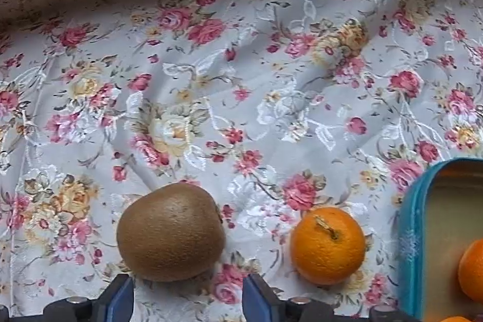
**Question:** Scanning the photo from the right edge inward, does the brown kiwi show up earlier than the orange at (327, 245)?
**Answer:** no

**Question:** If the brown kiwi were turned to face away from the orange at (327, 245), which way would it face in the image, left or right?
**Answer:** left

